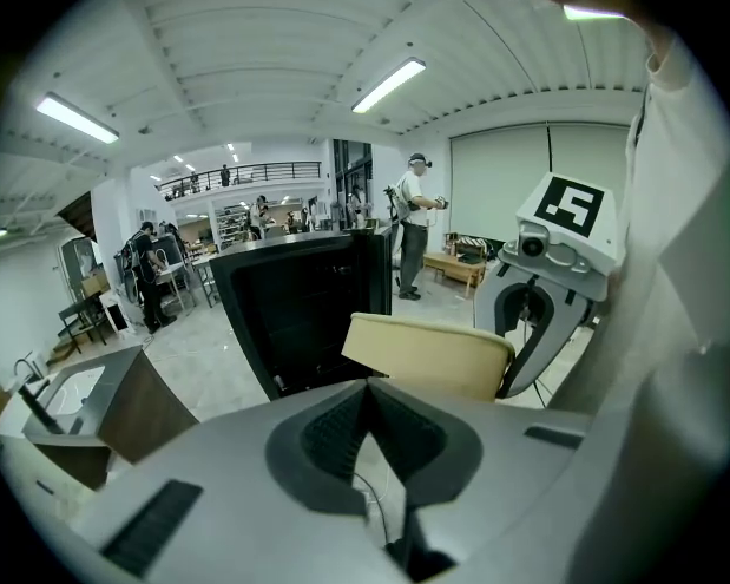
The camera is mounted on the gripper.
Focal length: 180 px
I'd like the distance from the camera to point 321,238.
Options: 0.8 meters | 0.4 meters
0.4 meters
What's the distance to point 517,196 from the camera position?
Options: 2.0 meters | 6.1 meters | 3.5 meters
2.0 meters
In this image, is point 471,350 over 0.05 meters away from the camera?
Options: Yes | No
Yes
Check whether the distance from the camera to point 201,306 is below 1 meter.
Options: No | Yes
No
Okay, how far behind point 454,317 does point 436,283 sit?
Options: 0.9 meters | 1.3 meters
0.9 meters
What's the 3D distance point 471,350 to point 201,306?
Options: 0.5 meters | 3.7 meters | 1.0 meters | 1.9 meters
3.7 meters
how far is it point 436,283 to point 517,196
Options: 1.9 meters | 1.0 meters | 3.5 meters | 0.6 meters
1.9 meters
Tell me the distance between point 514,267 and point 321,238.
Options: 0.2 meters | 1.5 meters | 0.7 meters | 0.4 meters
0.4 meters
